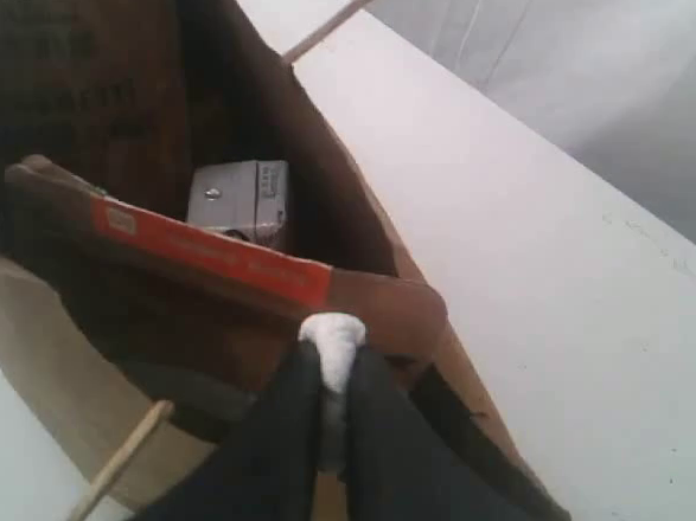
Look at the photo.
I'd like the distance from the camera to the spot at pixel <171, 296>. -> 17.2cm
For this image, determine the depth of the spot at pixel <81, 134>. -> 22.2cm
Which is closer: the spot at pixel <426, 456>, the spot at pixel <119, 65>? -> The spot at pixel <426, 456>
Which is nearer in depth, the spot at pixel <618, 296> or the spot at pixel <297, 410>? -> The spot at pixel <297, 410>
distance from camera to the spot at pixel <204, 238>? -> 14.9cm
What is the Euclidean distance between the spot at pixel <204, 238> and the spot at pixel <119, 65>? -> 10.7cm
Roughly how far is the spot at pixel <618, 296> from the spot at pixel <171, 296> in the actual scene? -> 41.4cm
